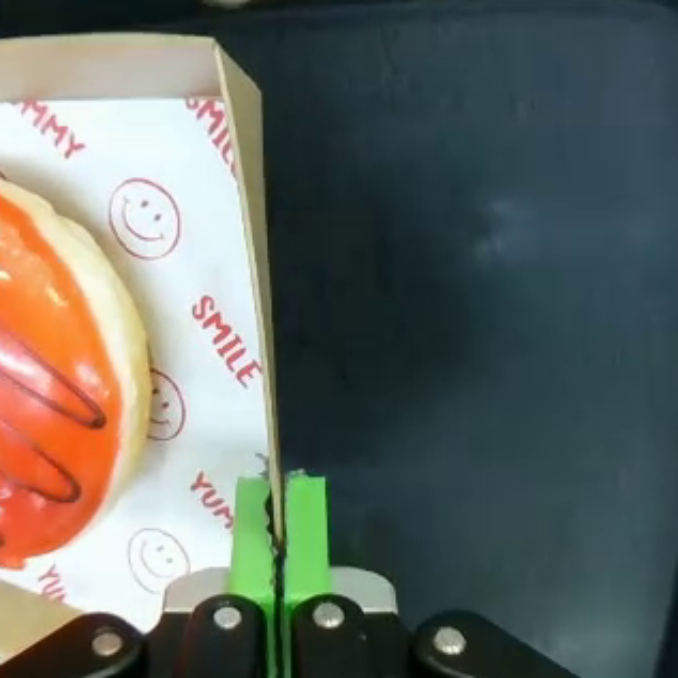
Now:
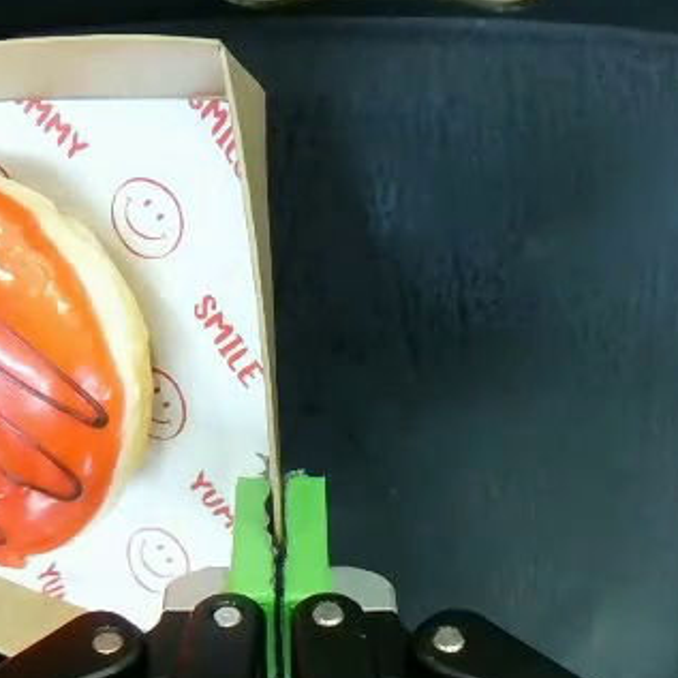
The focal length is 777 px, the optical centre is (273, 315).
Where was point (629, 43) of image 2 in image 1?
[542, 12]
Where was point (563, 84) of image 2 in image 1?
[489, 50]
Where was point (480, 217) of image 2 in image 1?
[429, 166]
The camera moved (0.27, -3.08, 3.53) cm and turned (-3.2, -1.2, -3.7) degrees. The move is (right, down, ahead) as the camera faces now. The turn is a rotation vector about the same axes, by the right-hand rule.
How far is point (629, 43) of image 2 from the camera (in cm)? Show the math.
In image 1: (542, 12)
Lens distortion: too large to triangulate
Depth ≈ 18.0 cm
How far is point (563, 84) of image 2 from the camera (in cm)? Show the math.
In image 1: (489, 50)
Lens distortion: too large to triangulate
Depth ≈ 18.7 cm
